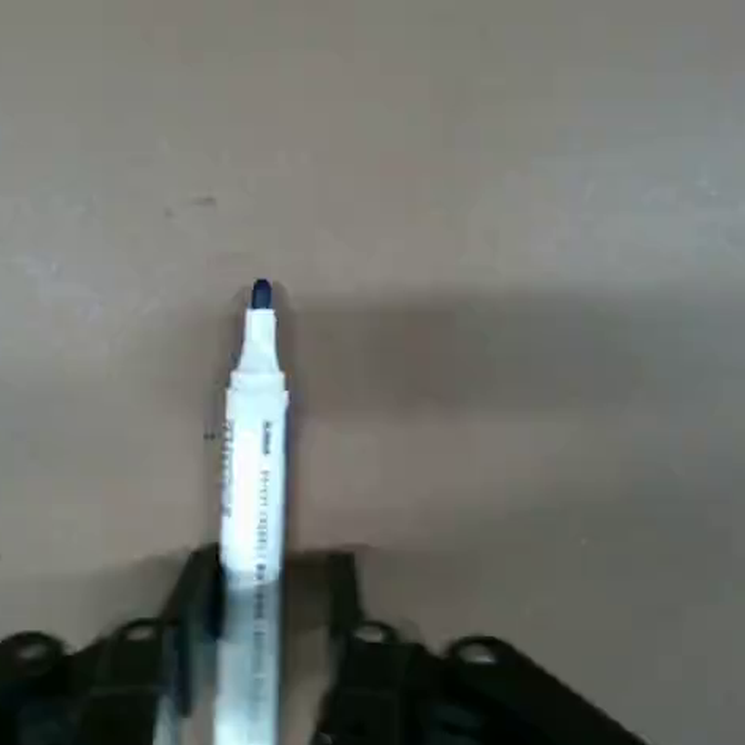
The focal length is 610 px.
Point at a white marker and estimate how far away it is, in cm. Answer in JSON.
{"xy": [246, 725], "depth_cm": 14.4}
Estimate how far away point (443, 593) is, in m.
0.16
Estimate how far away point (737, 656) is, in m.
0.16
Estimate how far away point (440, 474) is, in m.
0.16
